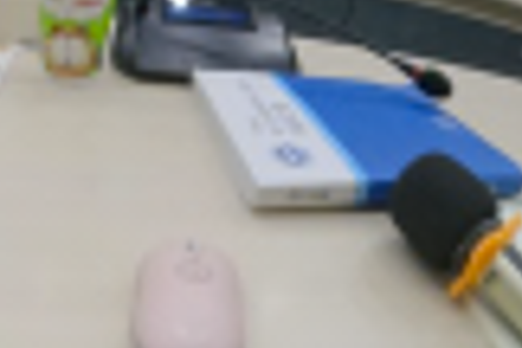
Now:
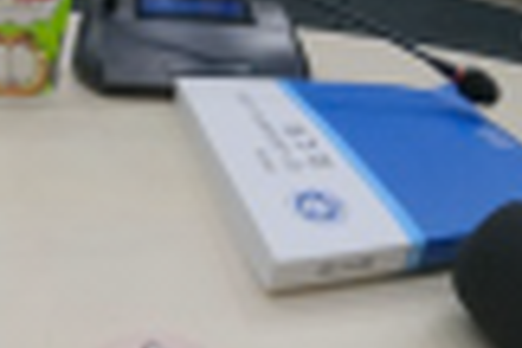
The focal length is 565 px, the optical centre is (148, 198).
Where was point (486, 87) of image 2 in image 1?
[441, 84]
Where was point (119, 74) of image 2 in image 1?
[148, 63]
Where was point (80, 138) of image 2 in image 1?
[118, 108]
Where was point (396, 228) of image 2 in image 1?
[346, 171]
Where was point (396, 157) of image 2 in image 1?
[357, 130]
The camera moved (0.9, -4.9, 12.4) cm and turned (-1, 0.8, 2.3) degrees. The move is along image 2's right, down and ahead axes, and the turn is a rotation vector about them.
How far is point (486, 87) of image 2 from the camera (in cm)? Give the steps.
Same point in image 1: (441, 84)
Lens distortion: too large to triangulate
Estimated depth ≈ 42.1 cm
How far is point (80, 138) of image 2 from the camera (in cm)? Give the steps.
Same point in image 1: (118, 108)
Lens distortion: small
With the camera's turn undone = (118, 108) rotated by (1, -0.8, -2.3) degrees = (106, 99)
Shift in y = 99 − 138 = -39 px
Pixels from centre = 99 − 198 = -99 px
Depth = (focal length × move down − pixels from centre × move ahead) ÷ shift = (565 × (-4.9) − (-99) × 12.4) ÷ (-39) = (-2768.5 − (-1227.6)) ÷ (-39) = -1540.9 ÷ (-39) = 39.5 cm
